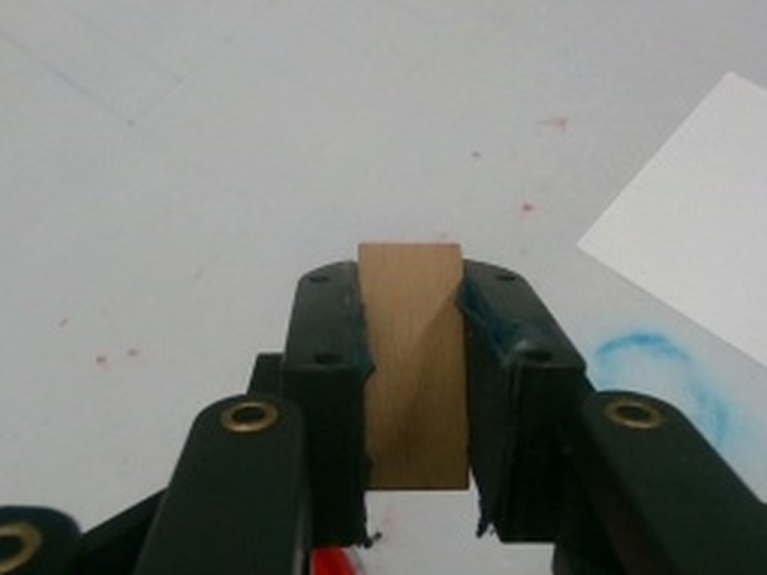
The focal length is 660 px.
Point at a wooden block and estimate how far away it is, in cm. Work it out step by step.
Pixel: (410, 272)
Edge pixels: (409, 243), (417, 490)
Size in the image = √((417 - 409)² + (490 - 243)²) = 247 px
Real size ≈ 3.9 cm
Distance from the camera = focal length × real size / size in the image = 660 × 3.9 / 247 = 10.4 cm
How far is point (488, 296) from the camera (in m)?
0.098
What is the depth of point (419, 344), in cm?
10.3
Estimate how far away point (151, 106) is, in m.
0.285
